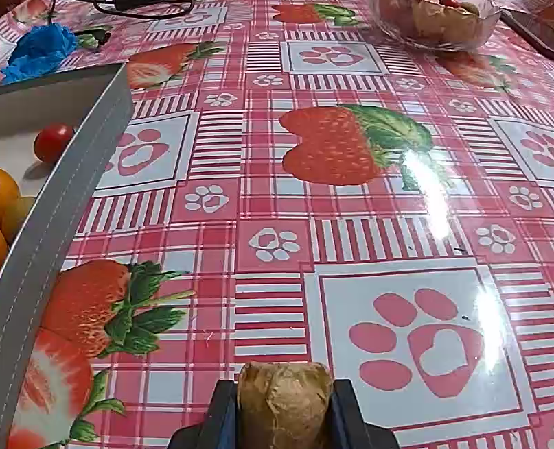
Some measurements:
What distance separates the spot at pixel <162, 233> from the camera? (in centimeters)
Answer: 17.4 centimeters.
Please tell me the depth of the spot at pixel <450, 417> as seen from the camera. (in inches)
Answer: 4.5 inches.
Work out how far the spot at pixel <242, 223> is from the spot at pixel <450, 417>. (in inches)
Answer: 4.3 inches.
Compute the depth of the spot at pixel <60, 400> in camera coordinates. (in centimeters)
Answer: 12.1 centimeters.
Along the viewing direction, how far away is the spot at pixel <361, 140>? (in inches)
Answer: 8.7 inches.
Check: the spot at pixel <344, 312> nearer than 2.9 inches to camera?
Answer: No.
